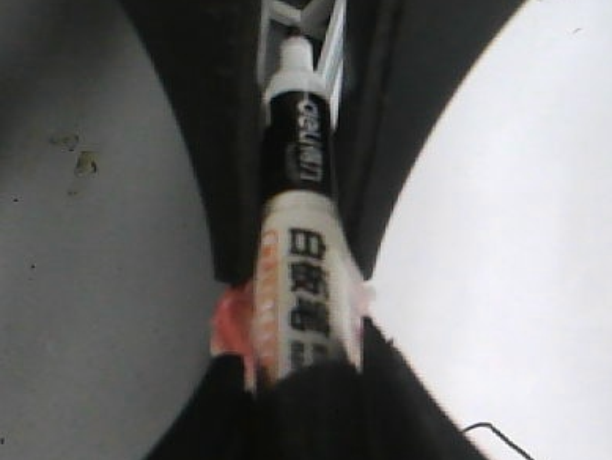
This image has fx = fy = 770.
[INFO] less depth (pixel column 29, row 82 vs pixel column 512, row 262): Pixel column 512, row 262
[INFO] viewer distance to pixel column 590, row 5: 43 centimetres
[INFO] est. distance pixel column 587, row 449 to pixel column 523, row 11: 25 centimetres
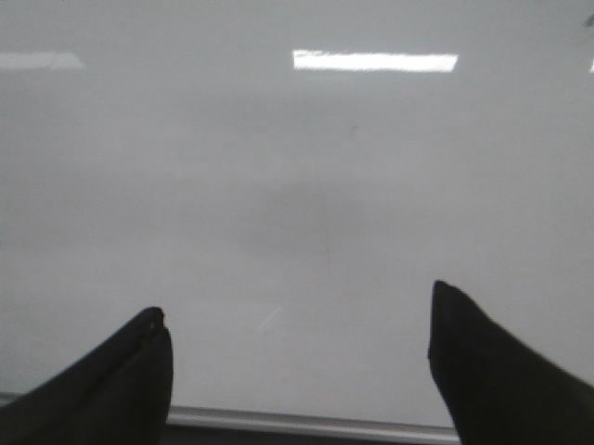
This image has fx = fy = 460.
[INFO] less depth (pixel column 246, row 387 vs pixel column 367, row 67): Pixel column 367, row 67
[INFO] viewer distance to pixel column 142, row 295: 36 centimetres
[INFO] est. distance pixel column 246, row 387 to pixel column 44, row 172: 22 centimetres
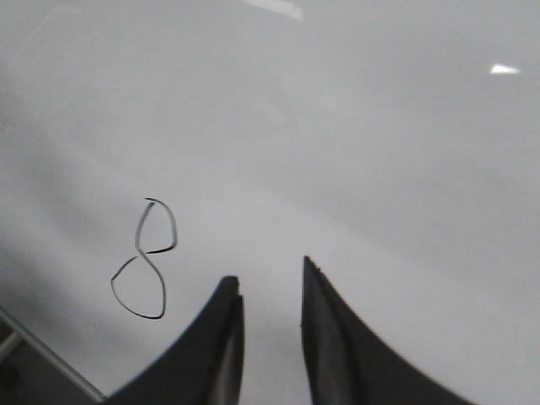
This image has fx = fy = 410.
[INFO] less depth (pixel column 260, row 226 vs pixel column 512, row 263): Pixel column 512, row 263
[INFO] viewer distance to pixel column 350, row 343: 8 centimetres
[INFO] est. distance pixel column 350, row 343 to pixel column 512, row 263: 20 centimetres
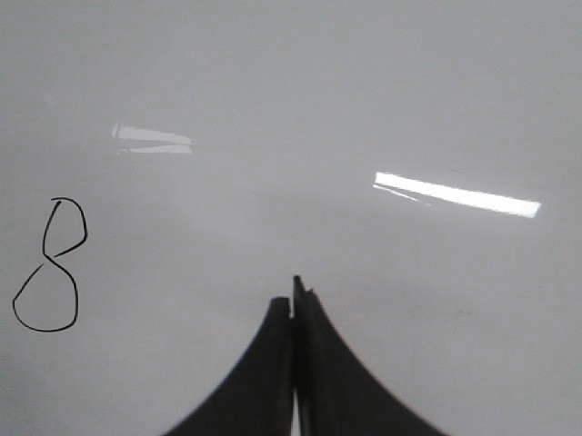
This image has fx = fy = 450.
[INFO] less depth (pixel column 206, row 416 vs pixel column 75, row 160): Pixel column 206, row 416
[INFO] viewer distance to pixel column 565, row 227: 31 centimetres
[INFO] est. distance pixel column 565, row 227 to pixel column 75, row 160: 40 centimetres
